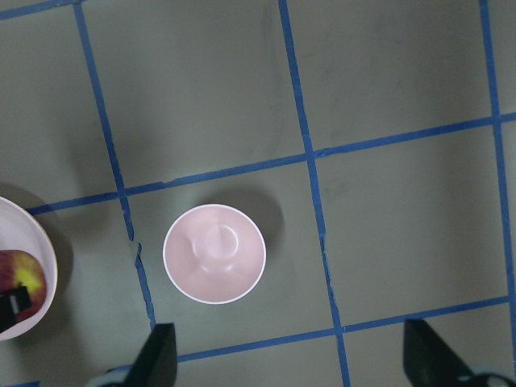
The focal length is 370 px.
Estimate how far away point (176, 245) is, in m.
0.451
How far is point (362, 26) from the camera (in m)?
0.444
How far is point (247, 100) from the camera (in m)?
0.457
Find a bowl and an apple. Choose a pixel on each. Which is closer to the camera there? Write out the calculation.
Bowl: pixel (214, 246), depth ≈ 48.1 cm
Apple: pixel (20, 269), depth ≈ 39.0 cm
Comparison: 39.0 < 48.1
Closer: apple
